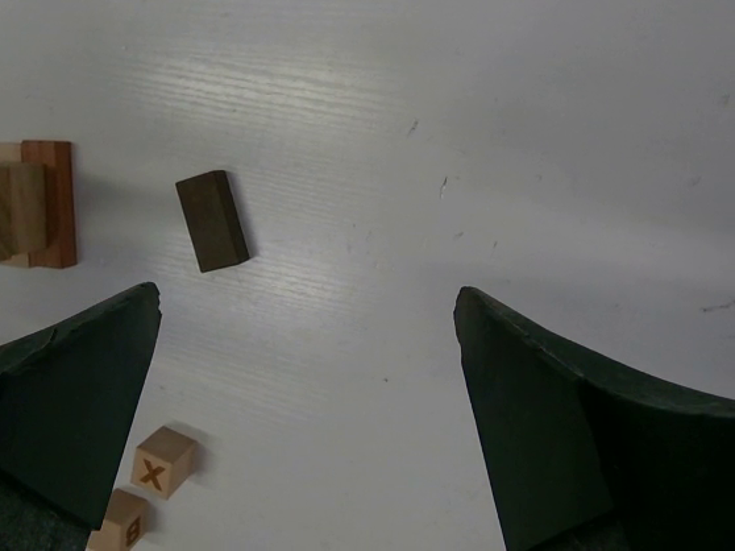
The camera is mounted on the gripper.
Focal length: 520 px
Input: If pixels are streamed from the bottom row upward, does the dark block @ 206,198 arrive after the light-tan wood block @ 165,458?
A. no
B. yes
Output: B
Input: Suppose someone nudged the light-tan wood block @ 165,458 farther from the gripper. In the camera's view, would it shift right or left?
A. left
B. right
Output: A
